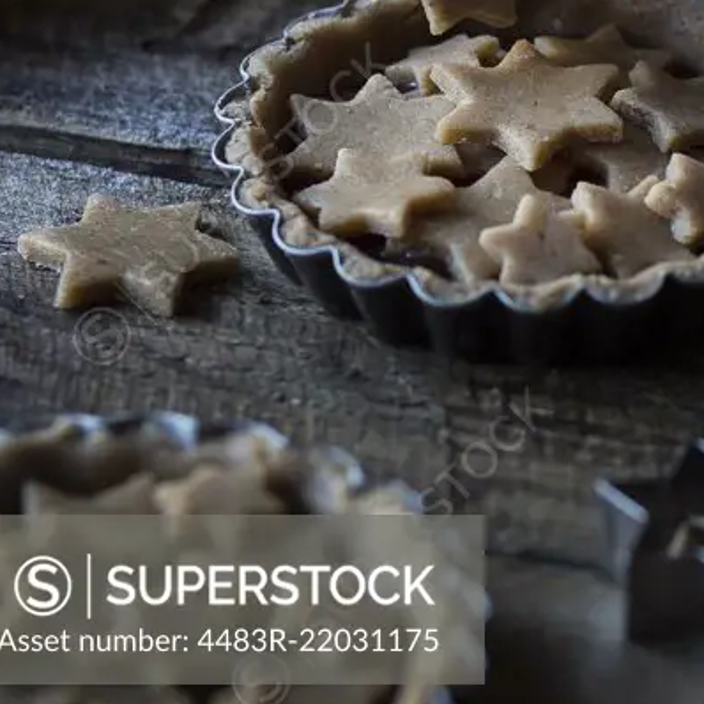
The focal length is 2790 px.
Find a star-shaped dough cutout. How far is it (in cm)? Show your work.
Pixel: (128, 253)
Endpoints: (22, 253), (236, 253)
Apparent span = 236 - 22 = 214 px
Physical span ≈ 4.2 cm
Depth = focal length × physical span / apparent span = 2790 × 4.2 / 214 = 54.8 cm
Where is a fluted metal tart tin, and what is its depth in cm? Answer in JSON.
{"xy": [572, 303], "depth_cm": 50.5}
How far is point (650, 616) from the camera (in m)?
0.470
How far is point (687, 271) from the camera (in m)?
0.511
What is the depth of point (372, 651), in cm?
44.9
